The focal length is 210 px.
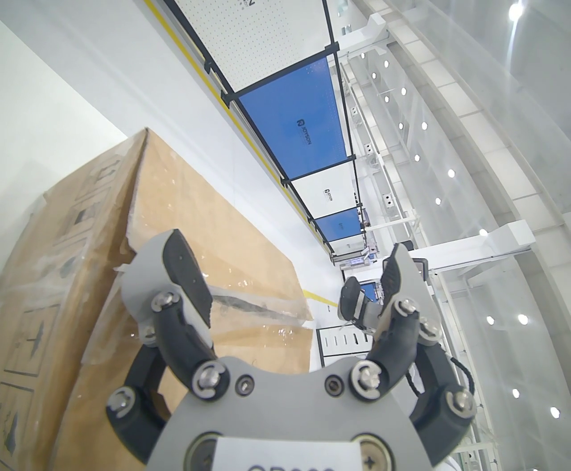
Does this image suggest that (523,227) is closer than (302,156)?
No

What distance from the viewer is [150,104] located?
1160 millimetres

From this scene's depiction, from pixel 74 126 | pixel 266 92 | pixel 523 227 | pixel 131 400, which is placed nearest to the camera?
pixel 131 400

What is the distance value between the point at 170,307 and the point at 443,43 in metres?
7.195

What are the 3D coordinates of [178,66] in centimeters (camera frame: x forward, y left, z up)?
(146.9, 80.6, 122.8)

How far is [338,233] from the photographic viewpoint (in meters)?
4.778

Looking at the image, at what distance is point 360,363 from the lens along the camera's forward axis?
2.40 inches

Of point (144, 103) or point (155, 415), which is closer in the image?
point (155, 415)

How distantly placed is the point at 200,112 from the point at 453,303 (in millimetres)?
7261

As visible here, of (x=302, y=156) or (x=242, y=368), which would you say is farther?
(x=302, y=156)

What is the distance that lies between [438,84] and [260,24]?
5.225 m

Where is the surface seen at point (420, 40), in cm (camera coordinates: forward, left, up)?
(496.9, -330.3, 495.7)

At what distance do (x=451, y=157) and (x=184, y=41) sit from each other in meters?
6.004

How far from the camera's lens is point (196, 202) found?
7.63 inches

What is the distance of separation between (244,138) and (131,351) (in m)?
2.443

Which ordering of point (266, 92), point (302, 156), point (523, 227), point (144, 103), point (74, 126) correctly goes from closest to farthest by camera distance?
point (74, 126) < point (144, 103) < point (266, 92) < point (302, 156) < point (523, 227)

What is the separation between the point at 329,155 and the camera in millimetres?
2876

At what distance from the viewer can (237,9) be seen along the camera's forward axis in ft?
4.814

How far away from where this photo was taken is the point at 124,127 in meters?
0.980

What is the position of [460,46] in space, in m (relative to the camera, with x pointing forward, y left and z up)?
(4.129, -3.684, 4.101)

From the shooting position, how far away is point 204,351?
0.070 metres

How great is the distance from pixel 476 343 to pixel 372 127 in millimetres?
6690

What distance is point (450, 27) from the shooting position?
413.2 cm
